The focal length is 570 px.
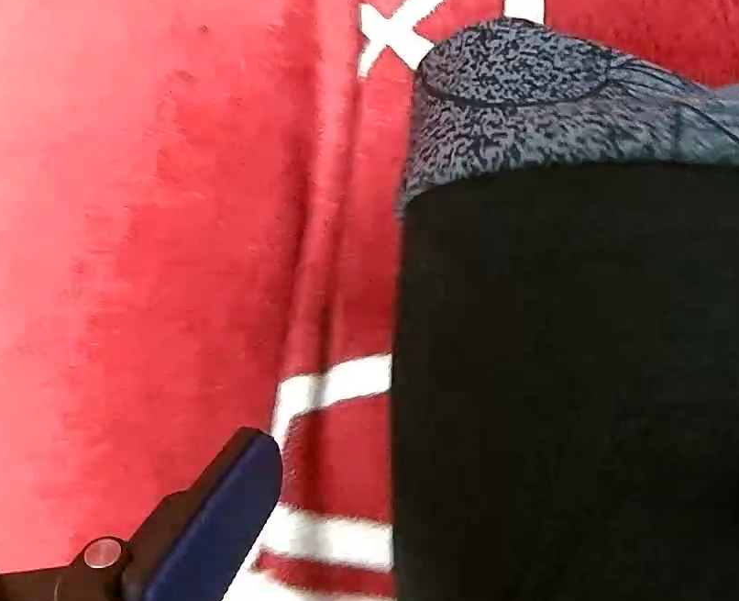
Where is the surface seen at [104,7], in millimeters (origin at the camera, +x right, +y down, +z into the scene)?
(-133, -130, 220)

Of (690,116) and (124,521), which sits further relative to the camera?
(124,521)

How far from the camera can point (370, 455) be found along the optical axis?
0.18 meters

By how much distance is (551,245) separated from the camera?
95mm

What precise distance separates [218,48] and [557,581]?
0.22 m

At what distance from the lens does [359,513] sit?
0.582ft

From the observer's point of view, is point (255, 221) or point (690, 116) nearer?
point (690, 116)

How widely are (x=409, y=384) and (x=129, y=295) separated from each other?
128mm

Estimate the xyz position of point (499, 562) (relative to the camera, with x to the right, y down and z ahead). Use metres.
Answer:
(0.021, 0.047, 0.092)

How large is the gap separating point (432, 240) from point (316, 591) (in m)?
0.13

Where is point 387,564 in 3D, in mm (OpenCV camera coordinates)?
(2, 85, 170)

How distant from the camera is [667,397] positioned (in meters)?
0.09

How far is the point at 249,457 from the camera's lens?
0.355 feet

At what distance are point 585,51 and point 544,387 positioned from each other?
6.9 cm

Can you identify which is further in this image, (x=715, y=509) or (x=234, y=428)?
(x=234, y=428)

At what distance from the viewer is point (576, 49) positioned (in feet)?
0.34

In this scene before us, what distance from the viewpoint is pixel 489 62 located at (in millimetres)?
106

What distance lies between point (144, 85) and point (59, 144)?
0.04 m

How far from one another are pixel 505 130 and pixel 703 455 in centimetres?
7.1

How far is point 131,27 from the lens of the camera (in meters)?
0.22

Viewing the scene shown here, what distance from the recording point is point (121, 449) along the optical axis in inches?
7.09
